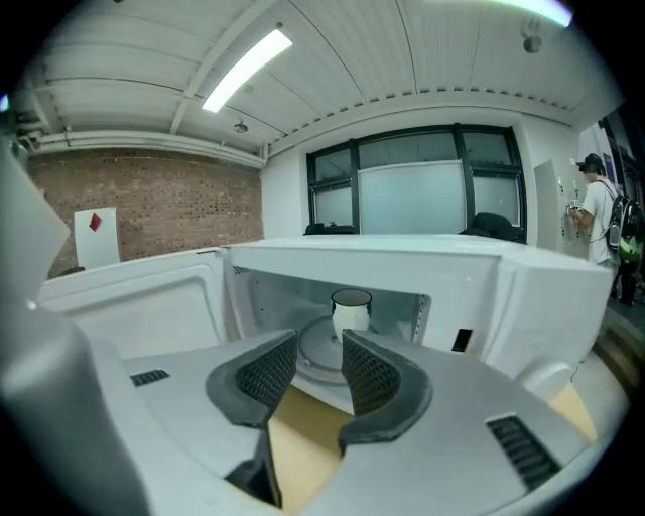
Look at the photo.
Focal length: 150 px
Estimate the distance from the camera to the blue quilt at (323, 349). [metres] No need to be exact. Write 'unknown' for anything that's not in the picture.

unknown

Of pixel (389, 170) and pixel (230, 224), which has the smaller depth?

It's pixel (389, 170).

quick q: pixel (281, 143) farther from cam than the open microwave at (403, 253)? (Y/N)
Write 'unknown' for anything that's not in the picture.

Y

